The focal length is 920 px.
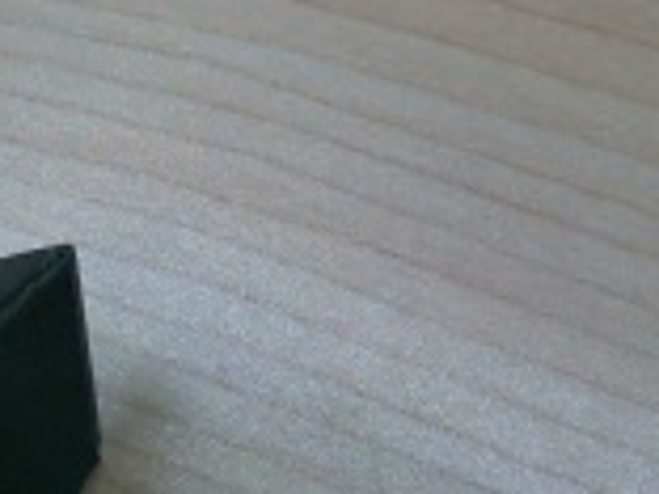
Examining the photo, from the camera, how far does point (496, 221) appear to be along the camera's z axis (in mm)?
107

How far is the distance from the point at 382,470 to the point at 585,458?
0.070 ft

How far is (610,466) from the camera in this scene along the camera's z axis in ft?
0.31

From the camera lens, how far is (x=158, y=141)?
0.385ft

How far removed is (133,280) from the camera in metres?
0.11

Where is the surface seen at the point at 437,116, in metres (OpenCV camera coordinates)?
(0.014, -0.016, 0.114)

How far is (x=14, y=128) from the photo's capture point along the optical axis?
0.12 meters

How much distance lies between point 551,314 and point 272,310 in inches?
1.24

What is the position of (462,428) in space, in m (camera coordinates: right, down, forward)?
(0.014, 0.019, 0.098)

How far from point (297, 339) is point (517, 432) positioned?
26 millimetres

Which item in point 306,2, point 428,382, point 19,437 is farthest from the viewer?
point 306,2

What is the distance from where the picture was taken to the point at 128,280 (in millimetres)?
110

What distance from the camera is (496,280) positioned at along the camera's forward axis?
0.342ft

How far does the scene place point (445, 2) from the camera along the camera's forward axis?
0.398 ft

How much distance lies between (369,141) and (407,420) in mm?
35

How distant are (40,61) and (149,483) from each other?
0.190 ft

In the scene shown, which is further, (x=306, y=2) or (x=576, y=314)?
(x=306, y=2)

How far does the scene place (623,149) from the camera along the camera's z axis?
10.9cm

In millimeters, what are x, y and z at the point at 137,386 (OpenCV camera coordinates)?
(-21, 15, 105)

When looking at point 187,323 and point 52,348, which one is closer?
point 52,348

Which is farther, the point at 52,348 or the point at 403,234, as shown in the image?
the point at 403,234

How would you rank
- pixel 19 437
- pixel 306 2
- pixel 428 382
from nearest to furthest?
pixel 19 437 < pixel 428 382 < pixel 306 2

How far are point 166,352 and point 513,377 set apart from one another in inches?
1.52
